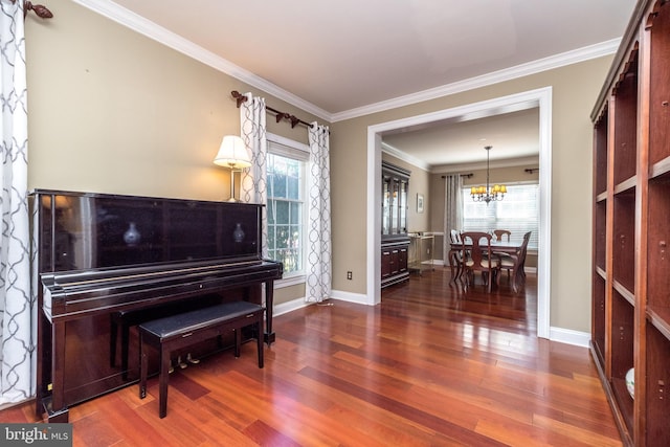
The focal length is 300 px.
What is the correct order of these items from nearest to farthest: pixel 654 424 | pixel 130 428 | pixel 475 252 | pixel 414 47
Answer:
pixel 654 424 → pixel 130 428 → pixel 414 47 → pixel 475 252

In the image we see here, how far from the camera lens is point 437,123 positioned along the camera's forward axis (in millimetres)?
3473

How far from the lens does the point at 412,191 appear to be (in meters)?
7.01

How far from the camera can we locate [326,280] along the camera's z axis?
3.96m

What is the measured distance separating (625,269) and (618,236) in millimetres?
203

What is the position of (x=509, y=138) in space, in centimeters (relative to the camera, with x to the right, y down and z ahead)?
(304, -148, 524)

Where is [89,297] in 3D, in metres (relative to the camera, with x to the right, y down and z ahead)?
(-1.23, 0.37, 1.50)

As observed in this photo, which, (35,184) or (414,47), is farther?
(414,47)

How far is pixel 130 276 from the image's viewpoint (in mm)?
1794

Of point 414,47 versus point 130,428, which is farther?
point 414,47

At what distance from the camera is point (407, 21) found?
87.8 inches

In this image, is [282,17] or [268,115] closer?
[282,17]

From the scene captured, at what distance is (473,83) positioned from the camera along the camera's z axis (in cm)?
314

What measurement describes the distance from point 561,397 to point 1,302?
10.8 ft

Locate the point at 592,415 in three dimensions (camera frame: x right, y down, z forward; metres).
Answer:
(1.42, 1.06, 1.66)

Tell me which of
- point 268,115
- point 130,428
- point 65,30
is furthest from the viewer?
point 268,115

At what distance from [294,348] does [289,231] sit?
1507 mm

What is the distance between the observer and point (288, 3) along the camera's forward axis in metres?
2.06

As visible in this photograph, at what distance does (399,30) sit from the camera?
234cm

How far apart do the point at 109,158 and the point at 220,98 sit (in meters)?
1.13

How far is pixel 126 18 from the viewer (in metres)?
2.15

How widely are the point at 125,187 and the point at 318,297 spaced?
95.4 inches

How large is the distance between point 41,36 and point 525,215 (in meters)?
7.86
